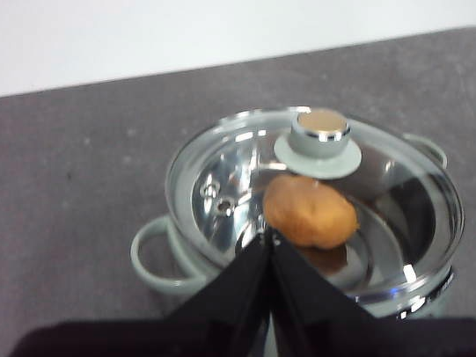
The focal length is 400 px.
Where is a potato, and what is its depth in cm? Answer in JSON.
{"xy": [310, 210], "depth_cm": 36.1}
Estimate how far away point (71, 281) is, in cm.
41.5
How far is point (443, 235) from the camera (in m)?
0.311
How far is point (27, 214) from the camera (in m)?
0.486
